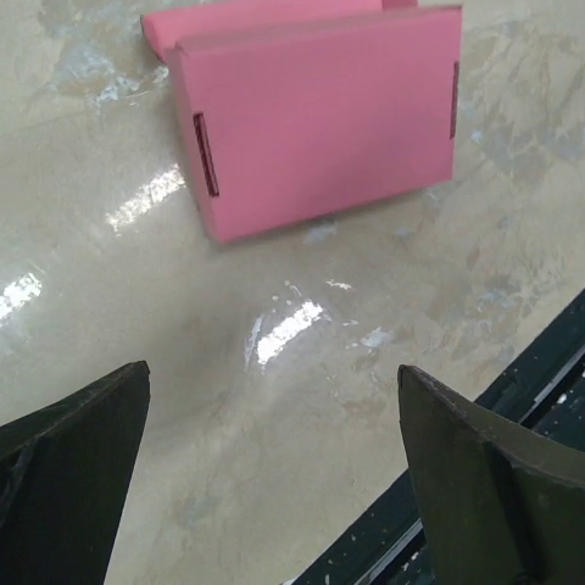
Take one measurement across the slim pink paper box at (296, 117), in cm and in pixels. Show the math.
Actual span ≈ 13.1 cm
Endpoints: (184, 139), (456, 87)
Apparent span = √((456 - 184)² + (139 - 87)²) = 277 px
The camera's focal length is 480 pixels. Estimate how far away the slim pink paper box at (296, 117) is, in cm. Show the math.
Depth = focal length × actual span / apparent span = 480 × 13.1 / 277 = 22.7 cm
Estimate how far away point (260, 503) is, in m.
0.249
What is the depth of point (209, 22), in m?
0.221
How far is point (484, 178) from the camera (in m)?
0.281
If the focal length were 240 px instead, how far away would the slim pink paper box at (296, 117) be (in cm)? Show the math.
Depth = focal length × actual span / apparent span = 240 × 13.1 / 277 = 11.4 cm
